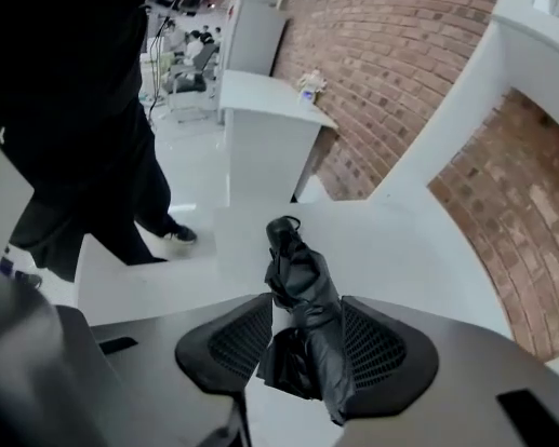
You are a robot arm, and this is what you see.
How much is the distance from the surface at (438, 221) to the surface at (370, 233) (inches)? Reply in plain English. The direct distance between the surface at (438, 221) and the surface at (370, 233) works out to 11.1 in.
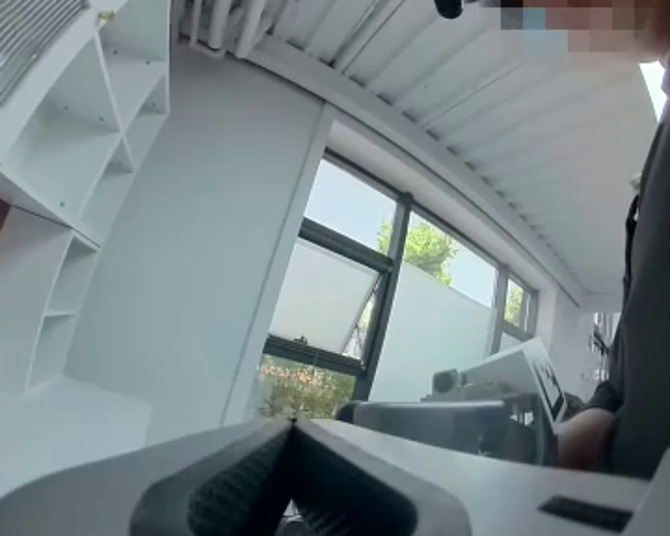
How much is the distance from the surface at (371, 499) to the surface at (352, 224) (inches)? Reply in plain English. The direct distance between the surface at (371, 499) and the surface at (352, 224) works out to 85.8 in.
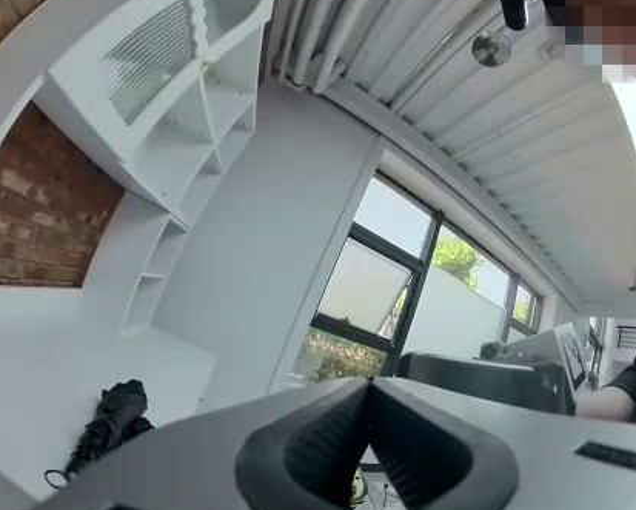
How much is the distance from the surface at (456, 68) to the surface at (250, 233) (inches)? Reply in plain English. The direct distance between the surface at (456, 68) and the surface at (250, 233) works out to 74.1 in.
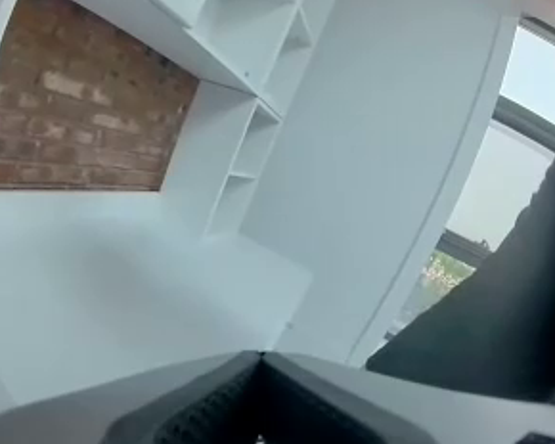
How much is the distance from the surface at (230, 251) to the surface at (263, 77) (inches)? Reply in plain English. The direct distance between the surface at (230, 251) and the surface at (263, 77) works out to 22.9 in.
